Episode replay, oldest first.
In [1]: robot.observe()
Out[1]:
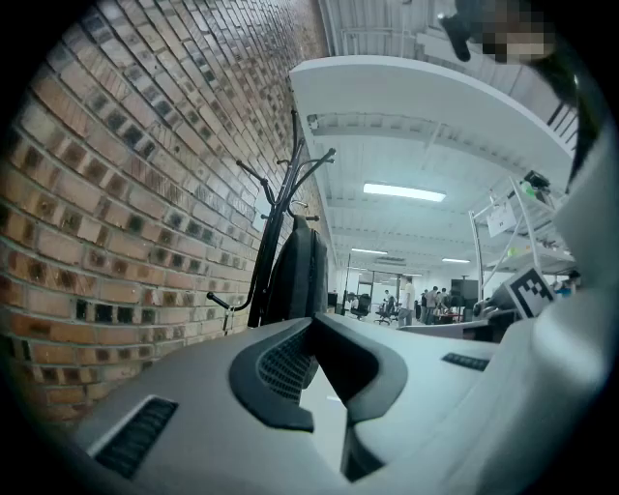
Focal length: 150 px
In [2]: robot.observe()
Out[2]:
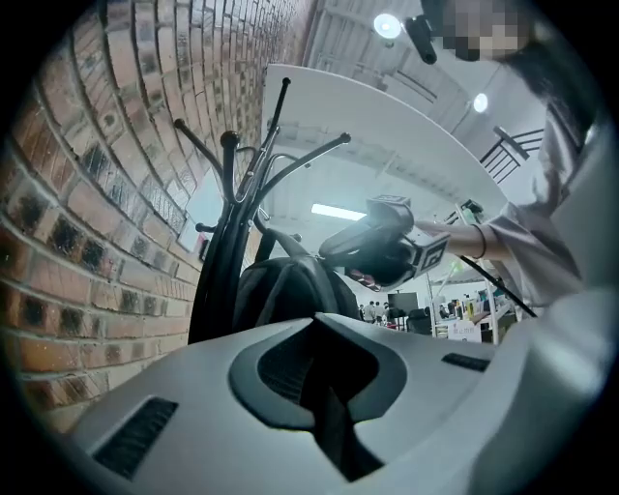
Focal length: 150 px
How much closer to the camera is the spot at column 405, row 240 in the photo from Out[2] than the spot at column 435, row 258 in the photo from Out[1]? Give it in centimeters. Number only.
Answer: 298
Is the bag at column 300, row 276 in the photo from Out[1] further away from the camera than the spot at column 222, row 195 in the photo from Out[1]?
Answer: no
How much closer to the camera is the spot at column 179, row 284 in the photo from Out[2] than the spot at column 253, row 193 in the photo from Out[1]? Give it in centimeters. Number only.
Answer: 32
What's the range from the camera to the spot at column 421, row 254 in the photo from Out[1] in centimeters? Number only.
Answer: 325
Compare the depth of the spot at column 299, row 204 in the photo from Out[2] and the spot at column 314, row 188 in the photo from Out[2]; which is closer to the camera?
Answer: spot at column 314, row 188 in the photo from Out[2]
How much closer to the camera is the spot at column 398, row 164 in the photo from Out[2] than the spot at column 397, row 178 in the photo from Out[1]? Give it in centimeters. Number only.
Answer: 36
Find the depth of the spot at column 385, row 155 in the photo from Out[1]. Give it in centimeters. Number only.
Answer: 155
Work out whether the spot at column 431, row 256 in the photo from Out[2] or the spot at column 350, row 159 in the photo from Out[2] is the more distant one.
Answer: spot at column 350, row 159 in the photo from Out[2]
